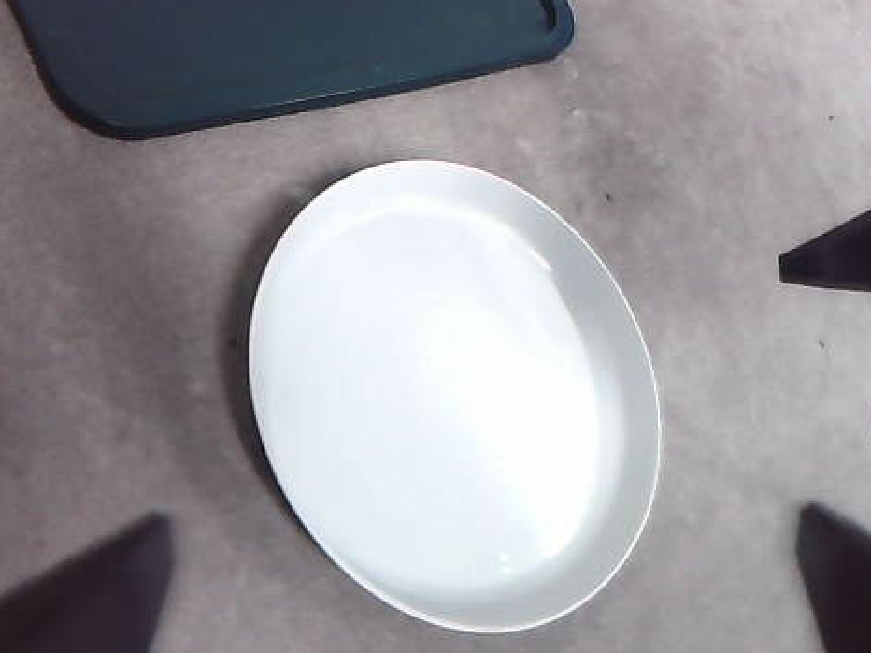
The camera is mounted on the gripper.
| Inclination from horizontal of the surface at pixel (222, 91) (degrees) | 3 |
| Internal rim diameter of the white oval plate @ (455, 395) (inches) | 7.0 |
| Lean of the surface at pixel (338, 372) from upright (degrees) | 87 |
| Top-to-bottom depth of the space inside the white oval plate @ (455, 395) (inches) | 0.5 |
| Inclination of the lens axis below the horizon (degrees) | 54 |
